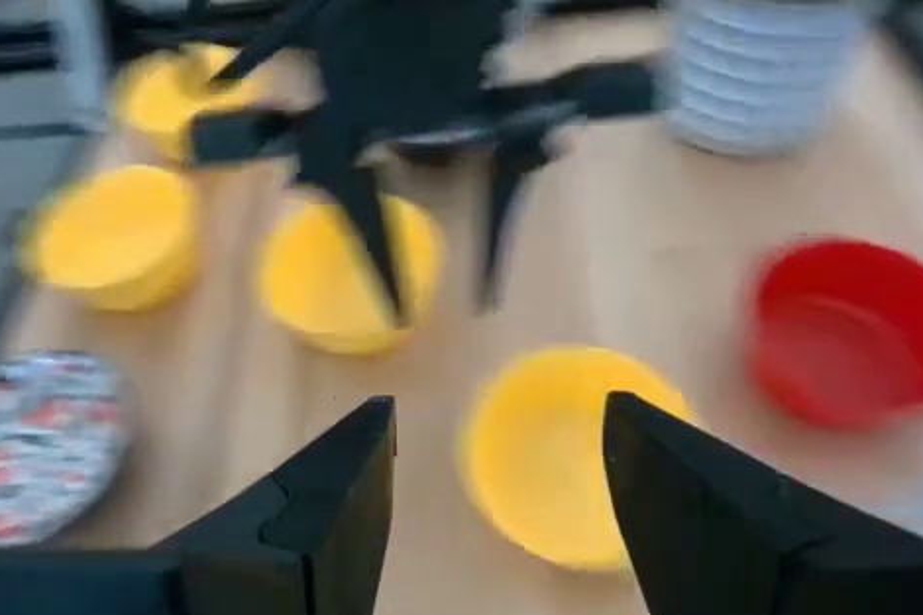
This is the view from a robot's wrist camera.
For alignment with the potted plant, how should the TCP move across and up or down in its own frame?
Right: 20.1 cm; up: 9.4 cm
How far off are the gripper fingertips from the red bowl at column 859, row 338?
37.2 cm
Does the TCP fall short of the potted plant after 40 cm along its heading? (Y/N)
N
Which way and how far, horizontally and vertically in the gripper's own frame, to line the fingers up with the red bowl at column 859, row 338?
Right: 24.9 cm; down: 9.6 cm
